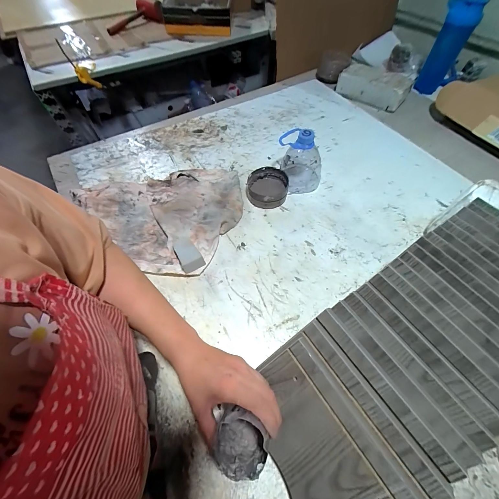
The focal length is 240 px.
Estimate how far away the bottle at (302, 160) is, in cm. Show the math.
Endpoints: (297, 127), (300, 194)
Physical size ~ 14.7 cm
Apparent size = sqrt((300 - 297)**2 + (194 - 127)**2) = 67 px
Depth = focal length * physical size / apparent size = 240 * 14.7 / 67 = 52.7 cm
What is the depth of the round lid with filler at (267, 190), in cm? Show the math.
Endpoints: (245, 187), (288, 187)
Physical size ~ 9.6 cm
Apparent size = 288 - 245 = 43 px
Depth = focal length * physical size / apparent size = 240 * 9.6 / 43 = 53.6 cm
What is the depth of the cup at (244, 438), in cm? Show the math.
Endpoints: (236, 405), (236, 481)
Physical size ~ 8.4 cm
Apparent size = 481 - 405 = 76 px
Depth = focal length * physical size / apparent size = 240 * 8.4 / 76 = 26.5 cm
